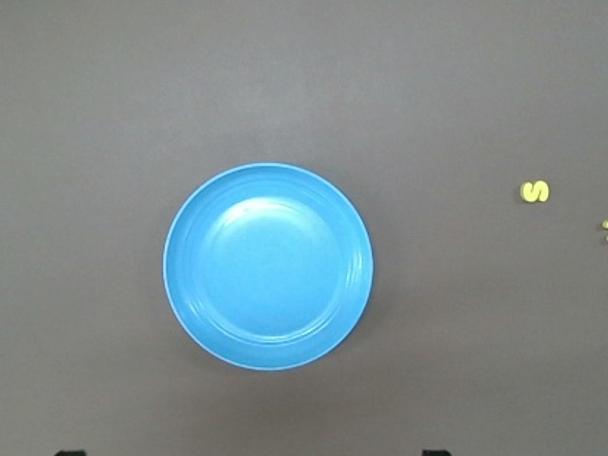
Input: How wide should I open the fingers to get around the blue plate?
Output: 7.8 inches
